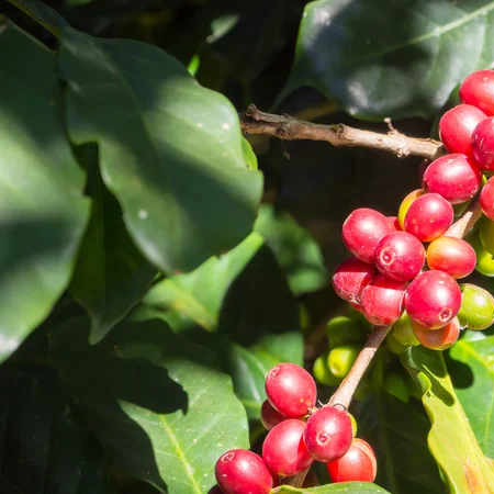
In camera coordinates, the red coffee cherry at pixel x=489, y=92 has a depth of 31.0 cm.
The ripe red berry at pixel x=433, y=299 is approximately 1.4 cm in width.
From the camera's viewpoint, the closer of the green leaf at pixel x=160, y=149 and the cluster of red coffee cherry at pixel x=458, y=183 is the green leaf.
